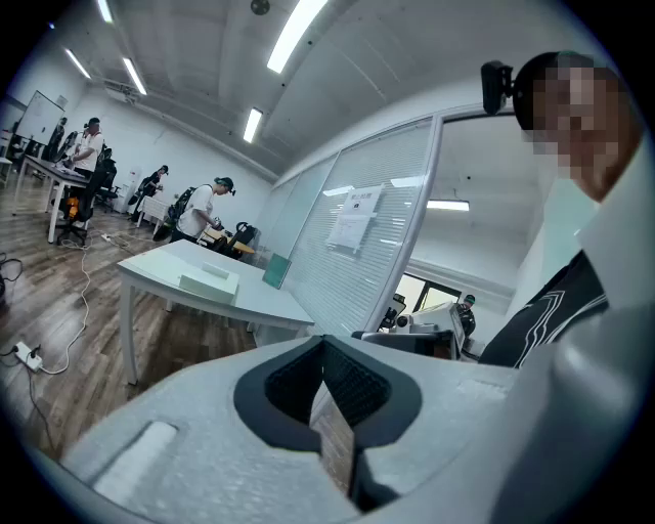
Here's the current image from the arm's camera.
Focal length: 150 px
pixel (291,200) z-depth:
2.412 m
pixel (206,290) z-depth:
0.561 m
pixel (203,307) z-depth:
0.563 m
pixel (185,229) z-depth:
1.532 m
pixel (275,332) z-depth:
1.340 m
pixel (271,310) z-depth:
0.788 m
